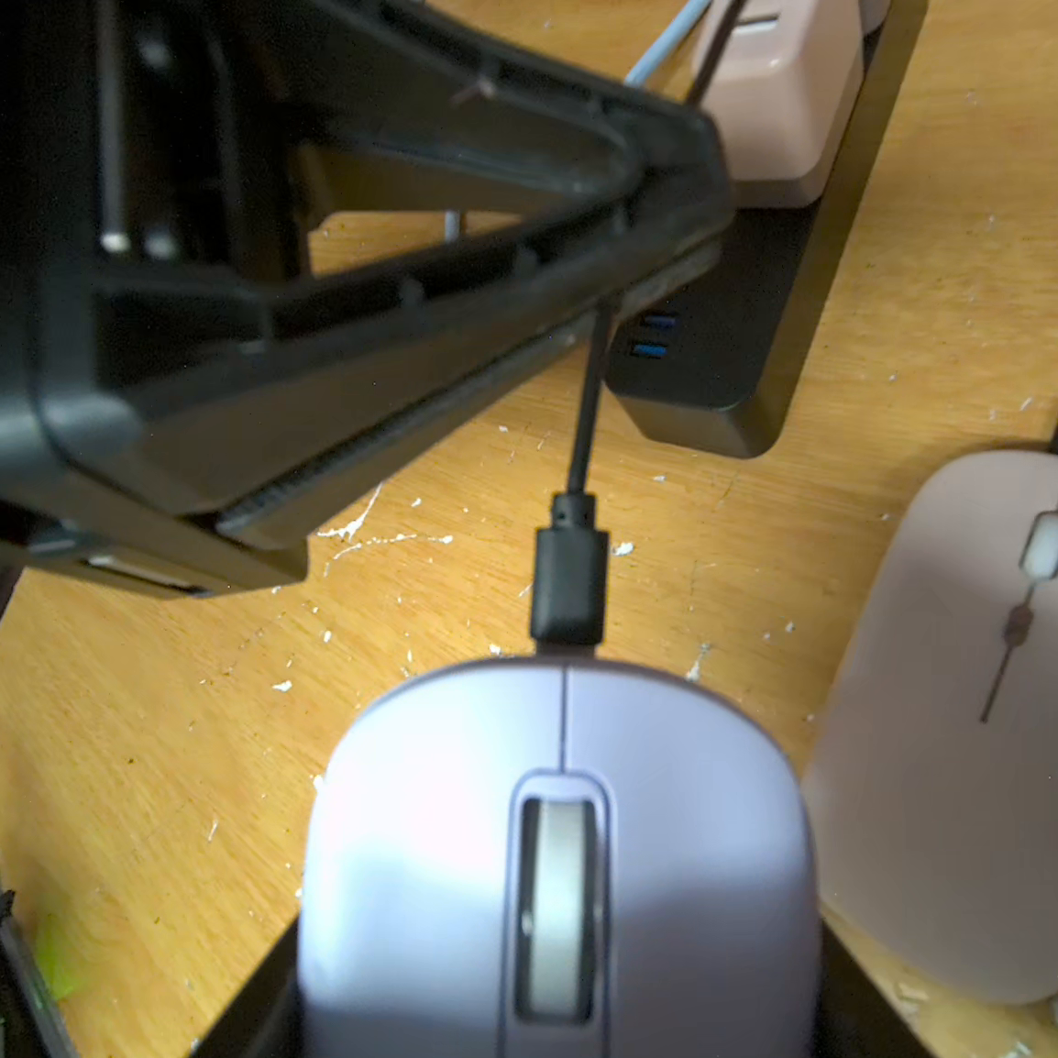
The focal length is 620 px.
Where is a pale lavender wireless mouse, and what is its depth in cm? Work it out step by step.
Pixel: (560, 903)
Edge pixels: (304, 879), (814, 879)
Apparent size = 814 - 304 = 510 px
Real size ~ 5.6 cm
Distance from the camera = focal length * real size / apparent size = 620 * 5.6 / 510 = 6.8 cm
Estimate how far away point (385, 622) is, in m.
0.252
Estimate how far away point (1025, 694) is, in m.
0.127
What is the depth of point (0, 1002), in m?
0.304
